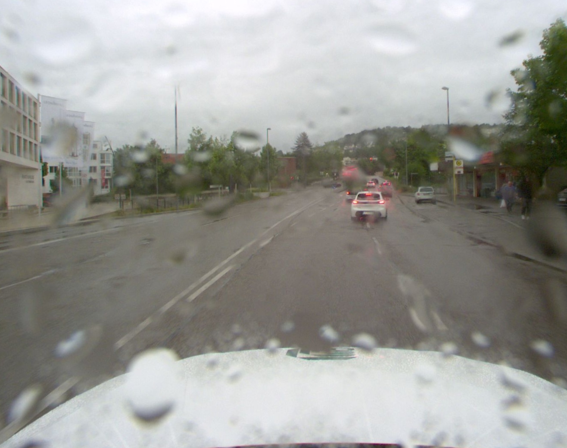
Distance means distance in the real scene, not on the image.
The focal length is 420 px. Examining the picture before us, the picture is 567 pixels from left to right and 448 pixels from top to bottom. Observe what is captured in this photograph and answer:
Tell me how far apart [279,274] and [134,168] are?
7838cm

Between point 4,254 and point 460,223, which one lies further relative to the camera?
point 460,223

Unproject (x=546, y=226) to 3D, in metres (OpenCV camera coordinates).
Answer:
(9.22, 0.09, 13.97)

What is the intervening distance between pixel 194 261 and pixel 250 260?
1.25 meters

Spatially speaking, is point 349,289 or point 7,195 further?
point 7,195

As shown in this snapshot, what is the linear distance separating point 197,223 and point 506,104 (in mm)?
21609

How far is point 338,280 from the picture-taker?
23.5ft

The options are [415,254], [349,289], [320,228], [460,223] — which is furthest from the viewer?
[460,223]

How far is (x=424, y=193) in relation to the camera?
36376mm

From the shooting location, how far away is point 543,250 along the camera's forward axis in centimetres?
973

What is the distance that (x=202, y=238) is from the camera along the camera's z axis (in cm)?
1382

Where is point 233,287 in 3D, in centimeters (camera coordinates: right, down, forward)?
(-74, 96, 664)

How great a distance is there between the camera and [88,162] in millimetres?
35958

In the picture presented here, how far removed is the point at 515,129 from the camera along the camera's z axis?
27.7 meters

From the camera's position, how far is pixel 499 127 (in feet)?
88.1

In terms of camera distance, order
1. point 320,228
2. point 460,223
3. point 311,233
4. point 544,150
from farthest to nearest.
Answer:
1. point 544,150
2. point 460,223
3. point 320,228
4. point 311,233

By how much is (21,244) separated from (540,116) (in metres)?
22.6

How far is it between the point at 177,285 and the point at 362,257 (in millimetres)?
4149

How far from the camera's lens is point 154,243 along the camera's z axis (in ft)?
40.9

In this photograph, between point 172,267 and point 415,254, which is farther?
point 415,254

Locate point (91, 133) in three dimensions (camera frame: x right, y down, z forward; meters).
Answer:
(-15.76, -7.46, 35.47)

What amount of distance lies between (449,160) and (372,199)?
2074 cm

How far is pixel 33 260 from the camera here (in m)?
10.1
